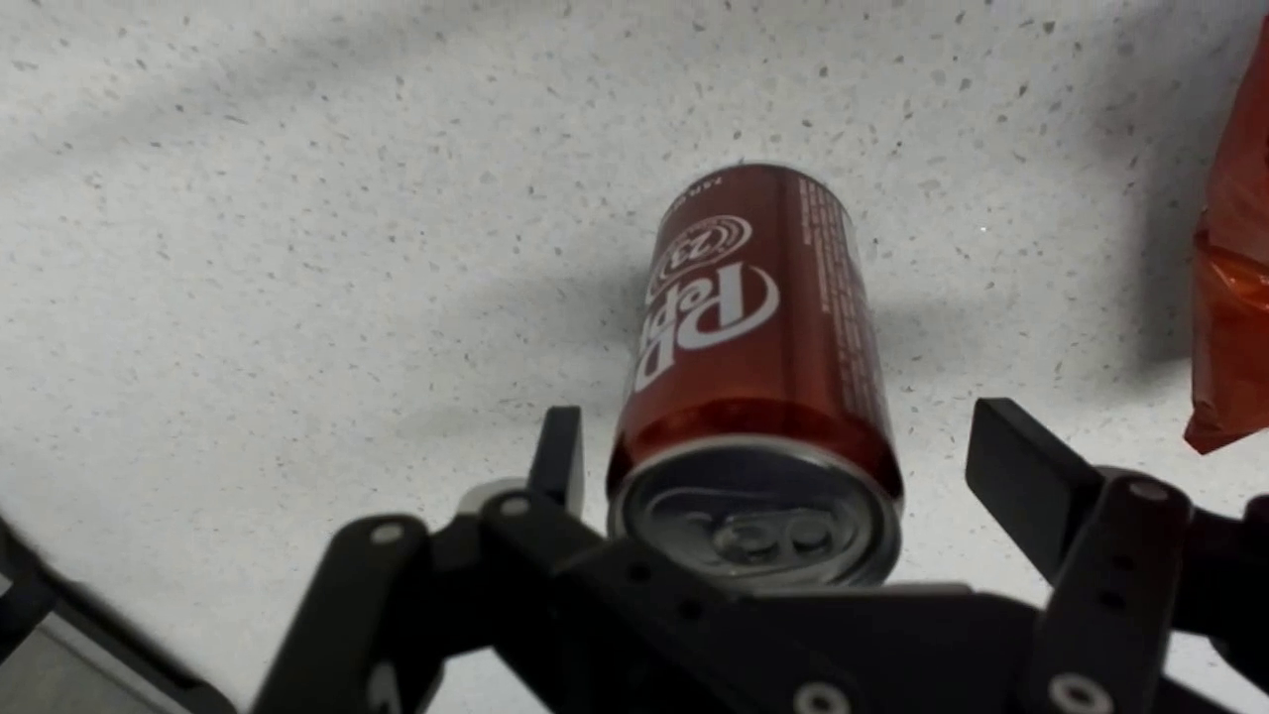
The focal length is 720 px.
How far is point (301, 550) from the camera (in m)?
0.35
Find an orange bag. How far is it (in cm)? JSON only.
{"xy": [1231, 236], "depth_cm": 15.9}
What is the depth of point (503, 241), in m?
0.22
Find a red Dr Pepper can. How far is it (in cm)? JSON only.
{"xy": [755, 484], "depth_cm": 12.6}
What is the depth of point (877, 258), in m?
0.21
